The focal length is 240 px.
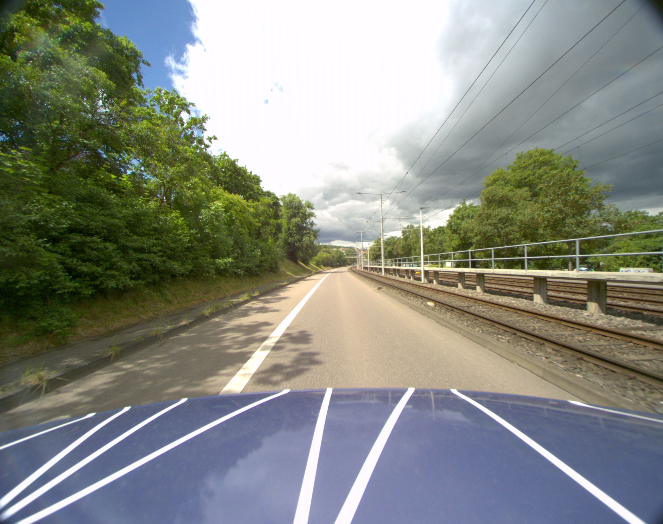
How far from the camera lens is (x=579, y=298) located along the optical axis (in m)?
9.36

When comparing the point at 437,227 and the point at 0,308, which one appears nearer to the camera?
the point at 0,308

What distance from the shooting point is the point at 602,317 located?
6203 millimetres

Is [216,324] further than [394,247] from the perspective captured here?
No

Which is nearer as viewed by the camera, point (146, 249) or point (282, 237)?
point (146, 249)

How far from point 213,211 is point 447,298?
11534 mm

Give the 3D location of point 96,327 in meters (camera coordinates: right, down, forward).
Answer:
(-5.49, 1.53, 5.57)

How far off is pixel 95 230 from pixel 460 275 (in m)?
14.6

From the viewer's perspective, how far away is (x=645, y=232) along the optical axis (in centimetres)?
4158

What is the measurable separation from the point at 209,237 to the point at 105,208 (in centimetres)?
482

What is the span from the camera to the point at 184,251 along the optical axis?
10.4 metres

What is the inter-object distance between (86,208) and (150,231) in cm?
163

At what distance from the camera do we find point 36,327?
464cm

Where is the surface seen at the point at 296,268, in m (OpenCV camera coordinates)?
(-5.75, 1.17, 40.09)

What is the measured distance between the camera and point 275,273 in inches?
1005

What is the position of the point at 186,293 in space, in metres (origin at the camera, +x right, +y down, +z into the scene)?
(-5.86, 1.28, 9.69)

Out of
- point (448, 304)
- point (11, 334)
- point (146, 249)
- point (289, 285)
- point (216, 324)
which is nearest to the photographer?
point (11, 334)

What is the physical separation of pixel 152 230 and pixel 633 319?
14.3 meters

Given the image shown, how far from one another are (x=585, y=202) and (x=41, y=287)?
28258mm

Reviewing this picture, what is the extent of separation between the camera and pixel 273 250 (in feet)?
77.2

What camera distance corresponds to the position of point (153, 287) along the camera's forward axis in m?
8.64

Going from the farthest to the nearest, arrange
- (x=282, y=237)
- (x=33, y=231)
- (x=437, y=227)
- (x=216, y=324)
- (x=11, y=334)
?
(x=437, y=227) > (x=282, y=237) > (x=216, y=324) > (x=33, y=231) > (x=11, y=334)

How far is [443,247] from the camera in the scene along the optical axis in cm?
6944
